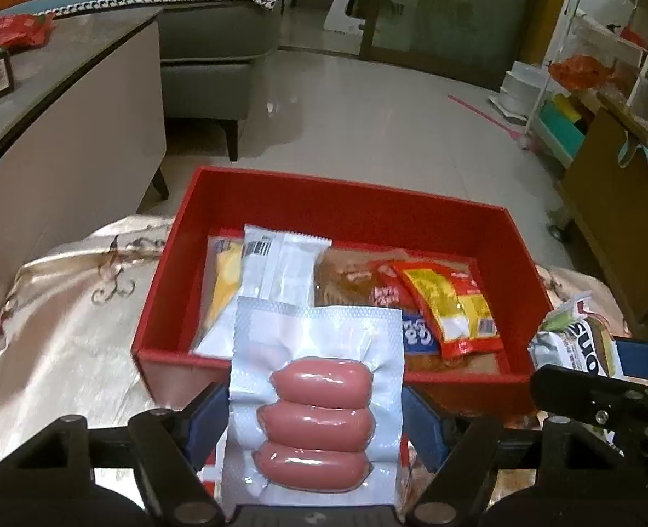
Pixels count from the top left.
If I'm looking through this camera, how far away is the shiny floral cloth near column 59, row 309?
0.271 m

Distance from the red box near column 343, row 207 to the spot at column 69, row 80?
0.315 m

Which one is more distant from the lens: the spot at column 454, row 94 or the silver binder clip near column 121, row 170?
I can't see the silver binder clip here.

